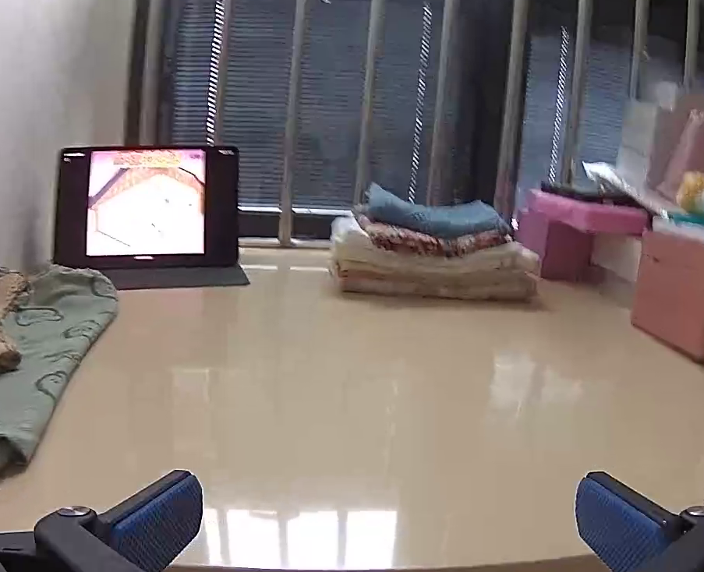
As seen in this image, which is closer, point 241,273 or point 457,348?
point 457,348

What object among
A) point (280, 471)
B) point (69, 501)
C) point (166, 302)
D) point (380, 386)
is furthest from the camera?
point (166, 302)

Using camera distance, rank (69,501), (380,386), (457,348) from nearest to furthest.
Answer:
(69,501) → (380,386) → (457,348)

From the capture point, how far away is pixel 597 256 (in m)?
0.904

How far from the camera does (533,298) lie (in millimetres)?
788

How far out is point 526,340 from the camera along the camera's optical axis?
605 millimetres

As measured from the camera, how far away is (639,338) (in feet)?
2.097

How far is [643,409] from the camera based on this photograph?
44.5 centimetres

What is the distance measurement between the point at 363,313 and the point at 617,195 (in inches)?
19.23

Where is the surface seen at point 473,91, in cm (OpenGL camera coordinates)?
(22.6, 37.3, -104.8)

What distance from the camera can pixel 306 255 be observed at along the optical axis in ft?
3.143

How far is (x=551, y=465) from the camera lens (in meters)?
0.358

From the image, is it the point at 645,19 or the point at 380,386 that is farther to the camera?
the point at 645,19

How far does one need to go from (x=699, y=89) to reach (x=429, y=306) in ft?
2.773

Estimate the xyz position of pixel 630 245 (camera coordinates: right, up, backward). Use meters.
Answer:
(0.414, 0.066, -0.800)

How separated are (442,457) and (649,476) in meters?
0.145

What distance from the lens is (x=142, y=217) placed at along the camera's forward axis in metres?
0.825

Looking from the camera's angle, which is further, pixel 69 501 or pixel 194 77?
pixel 194 77

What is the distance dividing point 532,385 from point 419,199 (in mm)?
631

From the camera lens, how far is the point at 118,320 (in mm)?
590

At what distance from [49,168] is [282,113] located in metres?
0.417

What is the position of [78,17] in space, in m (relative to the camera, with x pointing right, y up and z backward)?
(-0.473, 0.467, -0.845)

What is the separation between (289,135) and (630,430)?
29.59 inches
